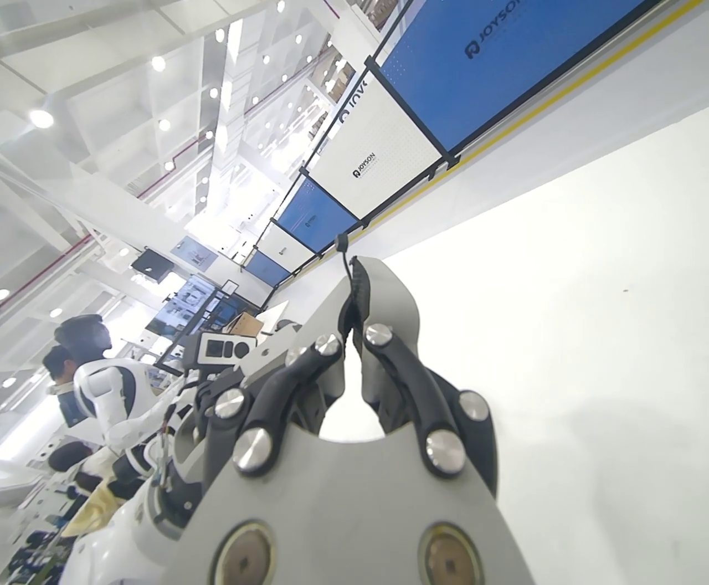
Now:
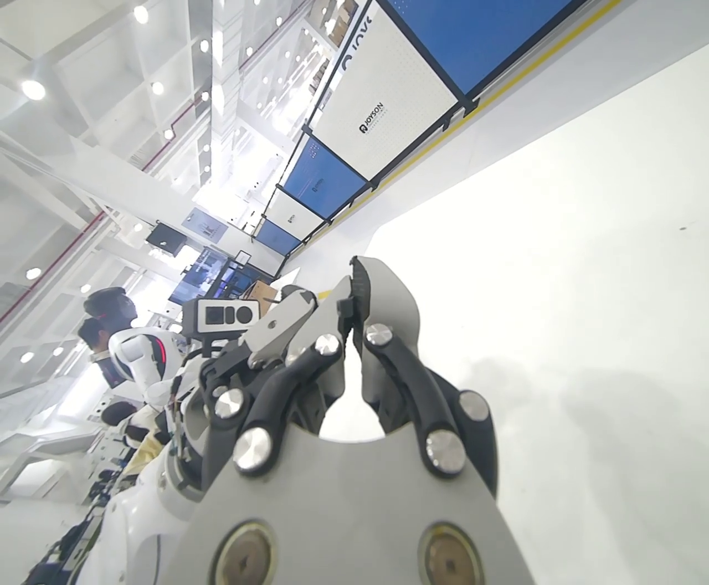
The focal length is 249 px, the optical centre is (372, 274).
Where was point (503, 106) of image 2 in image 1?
[481, 163]
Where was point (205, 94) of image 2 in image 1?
[209, 133]
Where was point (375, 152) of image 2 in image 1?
[367, 195]
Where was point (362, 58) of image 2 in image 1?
[358, 114]
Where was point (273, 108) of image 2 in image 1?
[273, 149]
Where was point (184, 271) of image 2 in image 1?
[166, 299]
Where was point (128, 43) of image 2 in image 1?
[142, 85]
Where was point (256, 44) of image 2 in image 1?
[262, 94]
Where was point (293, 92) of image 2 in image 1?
[293, 137]
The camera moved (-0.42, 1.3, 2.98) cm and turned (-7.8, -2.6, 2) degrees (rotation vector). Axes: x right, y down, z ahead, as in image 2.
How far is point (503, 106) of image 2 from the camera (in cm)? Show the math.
Match in image 1: (481, 163)
Lens distortion: small
Corrected for the turn = (481, 163) rotated by (7.8, 2.6, -2) degrees = (499, 112)
Disparity in y = 112 − 106 = 6 px, too small to triangulate
Depth ≈ 146.8 cm
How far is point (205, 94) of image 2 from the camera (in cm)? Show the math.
Match in image 1: (209, 133)
Lens distortion: small
Corrected for the turn = (209, 133) rotated by (7.8, 2.6, -2) degrees = (205, 96)
Disparity in y = 96 − 94 = 2 px, too small to triangulate
Depth ≈ 430.9 cm
